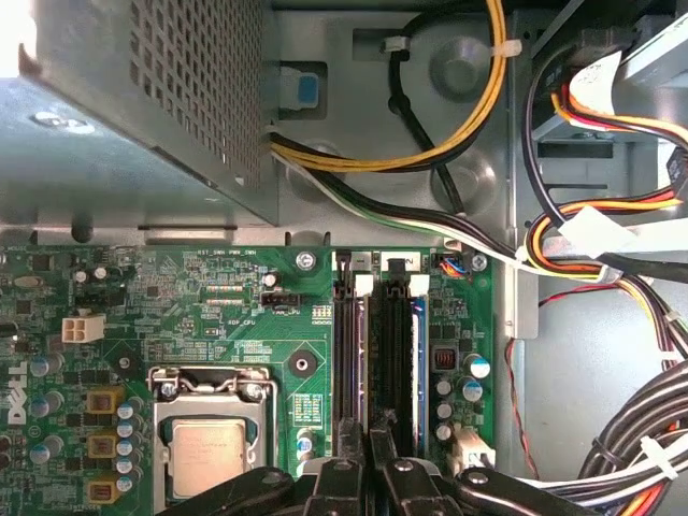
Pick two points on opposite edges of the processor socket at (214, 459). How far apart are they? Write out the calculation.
Real size: about 3.0 cm
Opposite edges: (170, 459), (244, 459)
Apparent size = 244 - 170 = 74 px
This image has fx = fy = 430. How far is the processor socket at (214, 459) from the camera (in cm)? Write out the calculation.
Distance = focal length * real size / apparent size = 430 * 3.0 / 74 = 17.4 cm
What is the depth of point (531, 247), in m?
0.16
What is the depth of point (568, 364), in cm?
19.4
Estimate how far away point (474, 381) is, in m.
0.17
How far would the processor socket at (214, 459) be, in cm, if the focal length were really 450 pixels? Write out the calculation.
Distance = focal length * real size / apparent size = 450 * 3.0 / 74 = 18.2 cm
